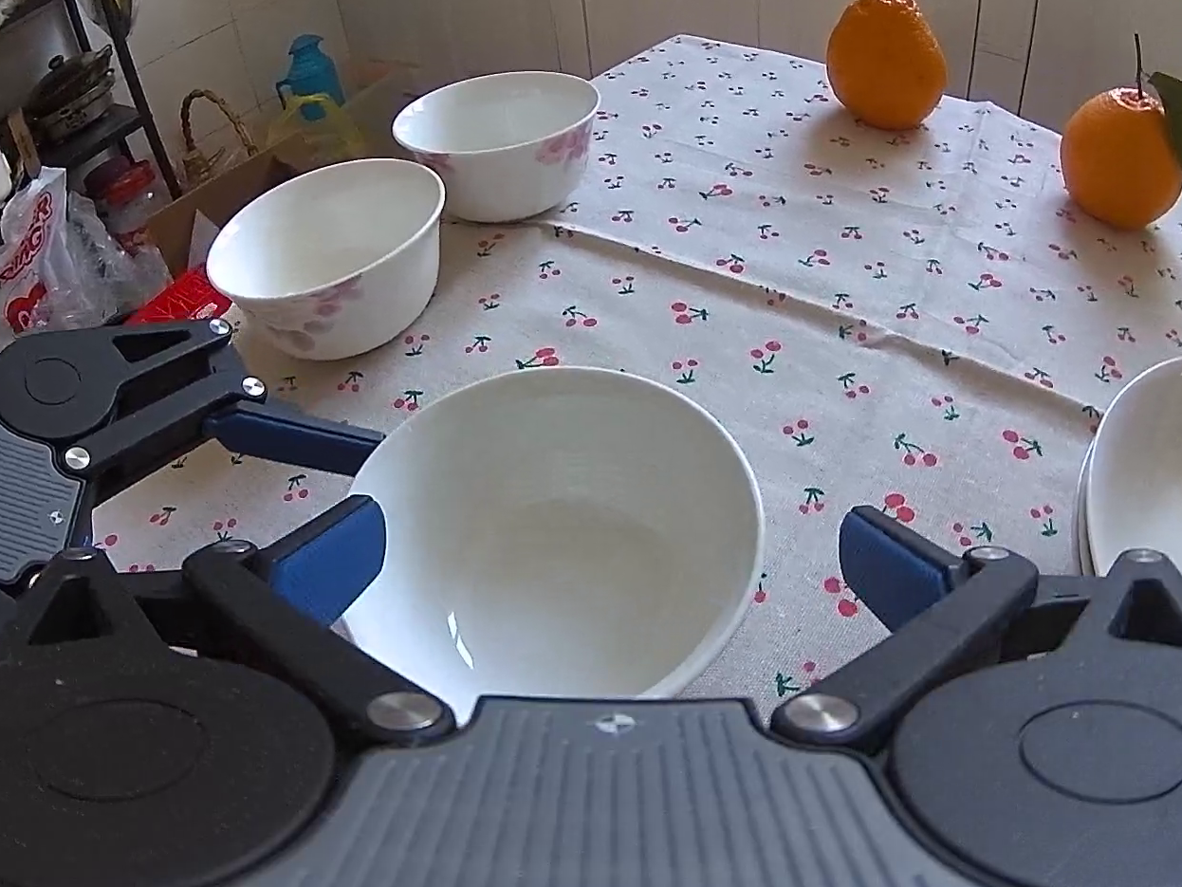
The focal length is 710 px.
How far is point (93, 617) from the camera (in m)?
0.067
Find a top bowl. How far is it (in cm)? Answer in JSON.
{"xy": [472, 127], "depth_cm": 39.4}
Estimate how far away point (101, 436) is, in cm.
15.0
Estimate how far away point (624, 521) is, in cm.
18.2
